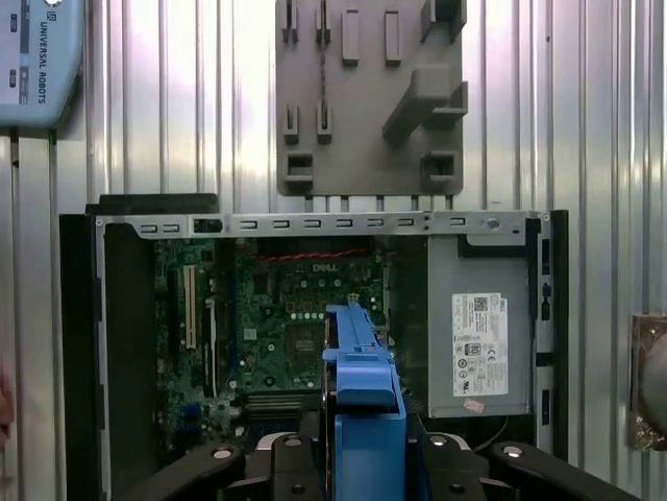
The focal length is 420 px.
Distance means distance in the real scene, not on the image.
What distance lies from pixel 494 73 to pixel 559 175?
14.1 centimetres

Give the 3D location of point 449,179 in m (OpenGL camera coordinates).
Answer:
(0.123, 0.079, -0.427)

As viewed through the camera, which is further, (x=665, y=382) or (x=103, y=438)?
(x=665, y=382)

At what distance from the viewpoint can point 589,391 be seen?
0.48 metres

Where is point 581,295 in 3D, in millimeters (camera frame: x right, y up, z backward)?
(294, -48, -483)

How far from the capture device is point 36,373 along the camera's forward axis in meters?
0.45

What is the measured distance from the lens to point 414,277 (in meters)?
0.35

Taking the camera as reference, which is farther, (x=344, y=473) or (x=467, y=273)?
(x=467, y=273)

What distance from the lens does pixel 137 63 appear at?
45.2 centimetres

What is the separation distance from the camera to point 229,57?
1.500 feet

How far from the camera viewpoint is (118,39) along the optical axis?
17.72 inches

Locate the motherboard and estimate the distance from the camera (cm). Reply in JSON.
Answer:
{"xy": [293, 325], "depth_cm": 44.4}

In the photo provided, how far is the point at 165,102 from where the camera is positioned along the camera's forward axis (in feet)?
1.49

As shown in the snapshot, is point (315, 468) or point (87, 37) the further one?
point (87, 37)

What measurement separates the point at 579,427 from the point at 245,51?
1.908 ft

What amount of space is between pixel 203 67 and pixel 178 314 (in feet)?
0.89

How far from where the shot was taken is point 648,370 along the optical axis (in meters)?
0.47

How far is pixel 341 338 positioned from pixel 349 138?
0.32 metres

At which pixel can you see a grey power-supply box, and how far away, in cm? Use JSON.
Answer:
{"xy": [479, 334], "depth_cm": 31.3}
